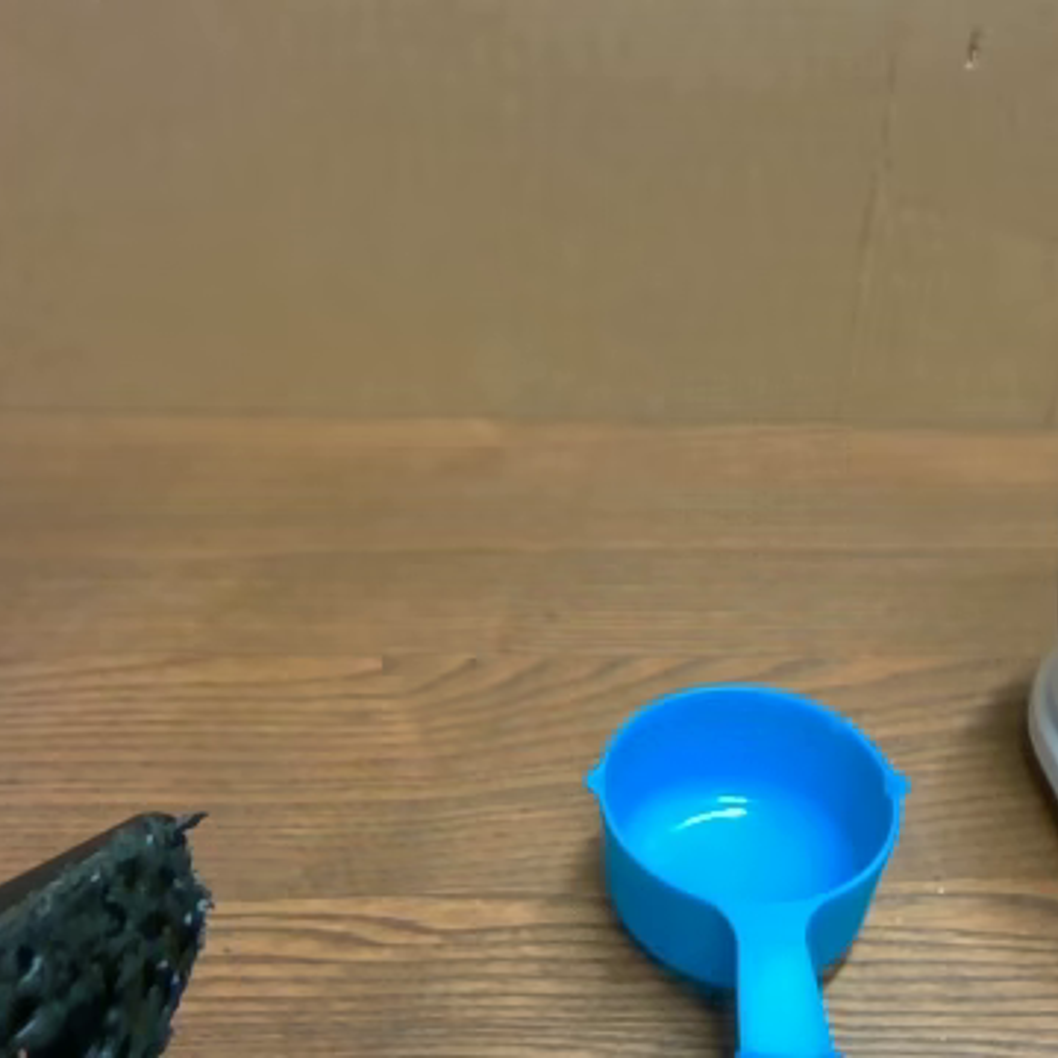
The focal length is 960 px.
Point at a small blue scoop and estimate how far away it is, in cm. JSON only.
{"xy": [753, 792], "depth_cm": 32.1}
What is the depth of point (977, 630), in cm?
43.3
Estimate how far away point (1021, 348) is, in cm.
62.2
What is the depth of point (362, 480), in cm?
53.1
